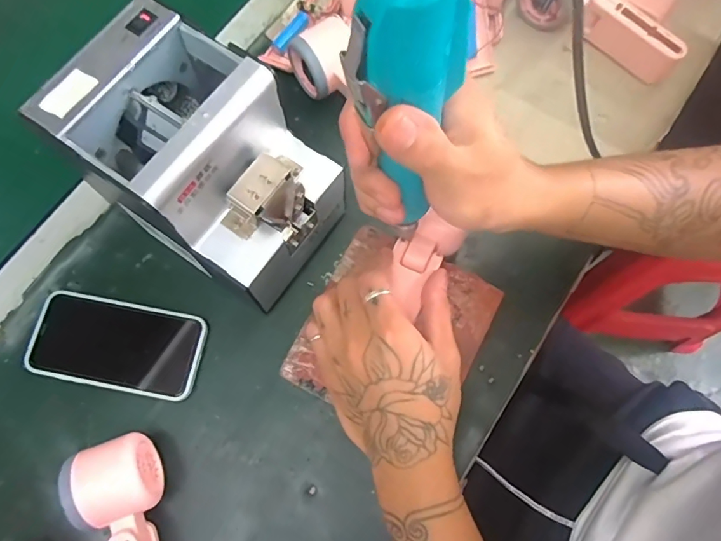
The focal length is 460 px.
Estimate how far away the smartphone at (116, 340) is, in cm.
40.3
